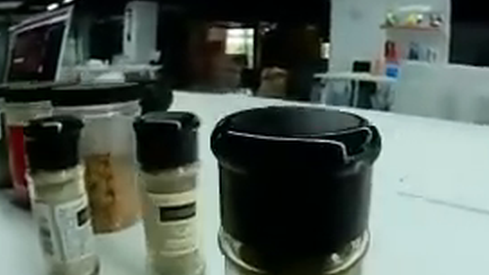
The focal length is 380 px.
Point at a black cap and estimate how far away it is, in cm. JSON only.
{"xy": [295, 166], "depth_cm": 7.9}
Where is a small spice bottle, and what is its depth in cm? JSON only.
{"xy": [164, 135], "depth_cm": 20.5}
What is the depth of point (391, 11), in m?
3.880
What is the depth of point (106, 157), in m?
0.286
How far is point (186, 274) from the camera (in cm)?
22.2
